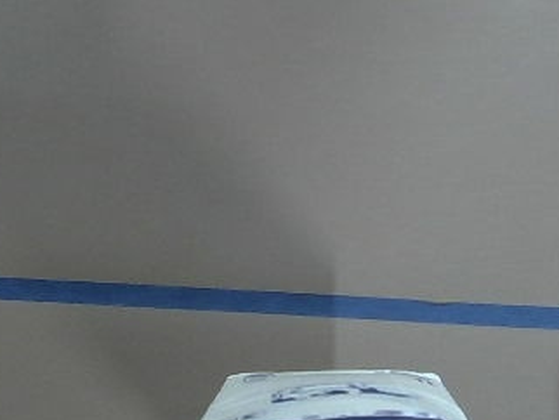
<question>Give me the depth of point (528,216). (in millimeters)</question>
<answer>347 millimeters</answer>
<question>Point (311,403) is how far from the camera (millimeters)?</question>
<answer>217 millimeters</answer>
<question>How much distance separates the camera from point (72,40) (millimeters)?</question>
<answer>344 millimeters</answer>
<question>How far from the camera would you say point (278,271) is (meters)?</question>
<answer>0.344 meters</answer>
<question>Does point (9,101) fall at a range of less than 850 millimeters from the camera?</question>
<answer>yes</answer>
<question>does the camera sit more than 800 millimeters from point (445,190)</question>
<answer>no</answer>
